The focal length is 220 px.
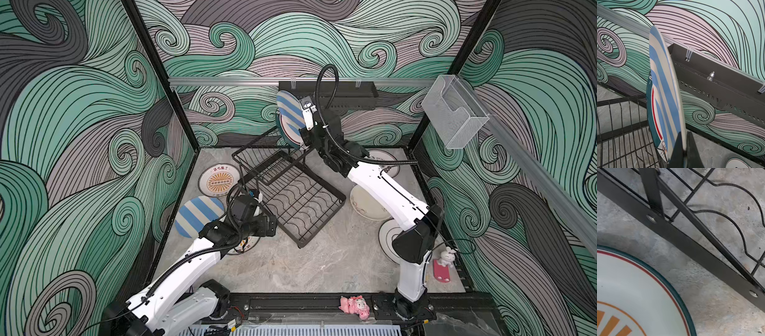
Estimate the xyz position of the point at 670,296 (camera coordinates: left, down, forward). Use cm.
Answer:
(0.7, 3.8, 21.6)

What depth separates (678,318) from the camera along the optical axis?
0.697ft

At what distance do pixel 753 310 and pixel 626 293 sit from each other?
4.76 inches

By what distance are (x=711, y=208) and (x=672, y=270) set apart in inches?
2.91

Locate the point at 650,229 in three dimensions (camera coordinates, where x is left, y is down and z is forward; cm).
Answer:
(2.7, -2.0, 25.5)

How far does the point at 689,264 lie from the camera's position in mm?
243

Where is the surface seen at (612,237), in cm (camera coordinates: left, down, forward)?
(6.0, -1.1, 25.7)

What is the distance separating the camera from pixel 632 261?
0.226m

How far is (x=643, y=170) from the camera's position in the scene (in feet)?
0.463

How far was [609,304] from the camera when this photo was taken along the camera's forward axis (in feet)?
0.768

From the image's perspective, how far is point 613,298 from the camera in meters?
0.234

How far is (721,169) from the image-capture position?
25.9cm

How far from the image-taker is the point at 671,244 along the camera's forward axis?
9.82 inches

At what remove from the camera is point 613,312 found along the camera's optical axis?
23.3cm
